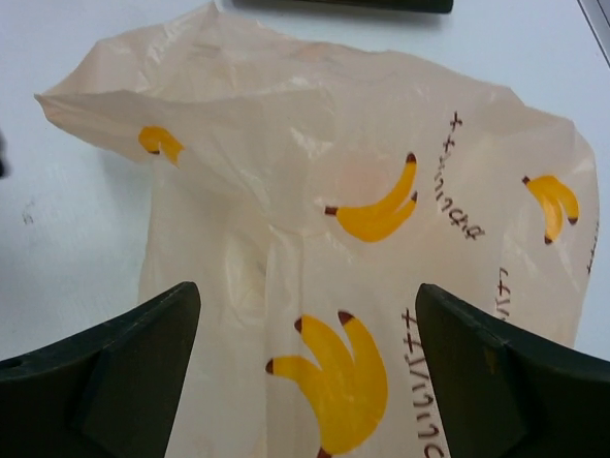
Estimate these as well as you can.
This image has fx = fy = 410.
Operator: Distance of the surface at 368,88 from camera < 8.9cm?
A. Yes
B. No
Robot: B
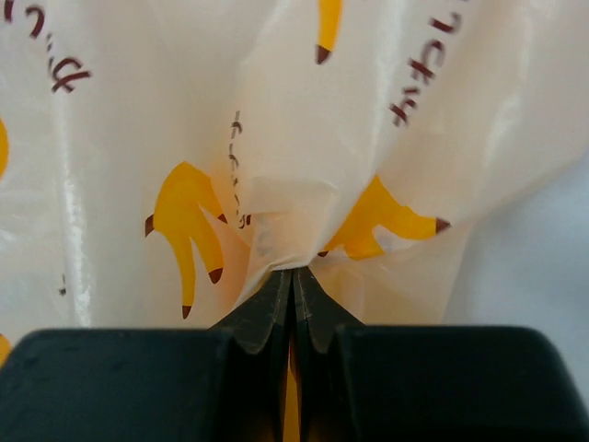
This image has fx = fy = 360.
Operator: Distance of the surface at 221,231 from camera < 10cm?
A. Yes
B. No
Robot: B
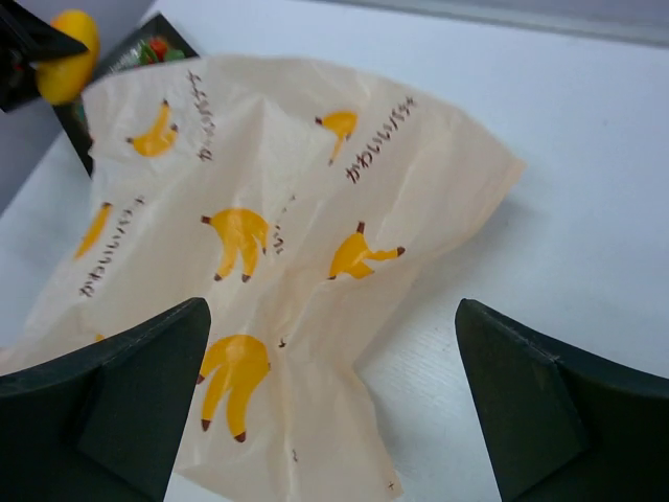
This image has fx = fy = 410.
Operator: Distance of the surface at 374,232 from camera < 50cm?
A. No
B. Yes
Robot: B
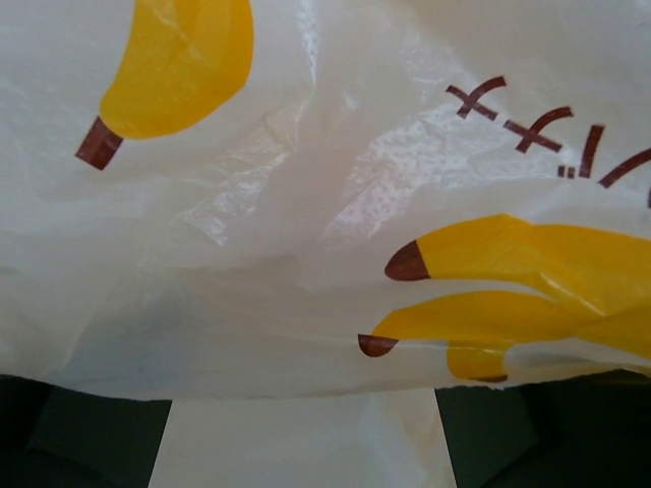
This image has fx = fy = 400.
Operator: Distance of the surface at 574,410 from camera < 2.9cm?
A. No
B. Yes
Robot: A
